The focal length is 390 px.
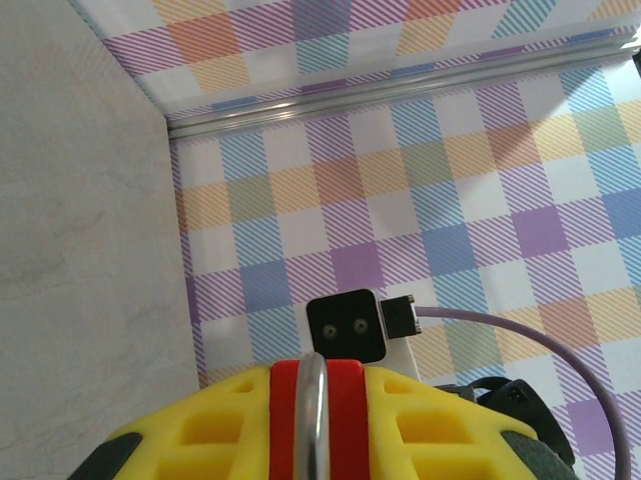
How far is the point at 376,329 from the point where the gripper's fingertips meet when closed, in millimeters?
129

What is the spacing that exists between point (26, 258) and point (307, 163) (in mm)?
554

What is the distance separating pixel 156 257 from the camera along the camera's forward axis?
21.86 inches

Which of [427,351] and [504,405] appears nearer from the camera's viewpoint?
[504,405]

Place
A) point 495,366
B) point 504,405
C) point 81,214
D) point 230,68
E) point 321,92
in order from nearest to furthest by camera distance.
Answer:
point 504,405
point 81,214
point 230,68
point 495,366
point 321,92

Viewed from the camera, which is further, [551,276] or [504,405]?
[551,276]

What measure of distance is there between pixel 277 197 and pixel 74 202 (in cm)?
42.9

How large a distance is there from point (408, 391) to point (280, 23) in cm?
61.9

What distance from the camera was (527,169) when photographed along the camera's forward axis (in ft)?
2.511

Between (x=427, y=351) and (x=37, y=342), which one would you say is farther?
(x=427, y=351)

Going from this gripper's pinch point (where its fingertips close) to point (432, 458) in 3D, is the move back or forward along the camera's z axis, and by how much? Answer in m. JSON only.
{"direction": "back", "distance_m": 0.034}

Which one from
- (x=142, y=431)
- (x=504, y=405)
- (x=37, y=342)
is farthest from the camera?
(x=37, y=342)

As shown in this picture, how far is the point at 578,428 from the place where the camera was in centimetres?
67.6

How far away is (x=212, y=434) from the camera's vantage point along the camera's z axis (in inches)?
2.85

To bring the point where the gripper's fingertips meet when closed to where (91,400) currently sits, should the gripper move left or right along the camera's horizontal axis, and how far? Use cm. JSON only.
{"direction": "left", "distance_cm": 20.0}

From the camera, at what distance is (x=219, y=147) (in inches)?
31.31

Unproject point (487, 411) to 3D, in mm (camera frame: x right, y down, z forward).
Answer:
(31, 30, 69)

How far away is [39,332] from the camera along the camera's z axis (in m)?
0.301

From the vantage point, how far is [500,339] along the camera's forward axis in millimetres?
709

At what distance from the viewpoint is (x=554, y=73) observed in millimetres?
801

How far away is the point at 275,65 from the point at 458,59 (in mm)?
360

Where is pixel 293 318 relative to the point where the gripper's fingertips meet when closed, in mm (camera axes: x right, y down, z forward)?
(-39, 108, 636)

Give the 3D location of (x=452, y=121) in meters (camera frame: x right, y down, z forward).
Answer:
(0.277, -0.242, 0.791)

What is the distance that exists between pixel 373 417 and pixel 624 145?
94.1 cm

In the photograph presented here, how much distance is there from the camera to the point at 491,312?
2.355 ft

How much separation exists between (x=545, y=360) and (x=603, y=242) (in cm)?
25.0

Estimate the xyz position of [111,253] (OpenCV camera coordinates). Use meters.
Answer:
(-0.225, 0.013, 0.432)
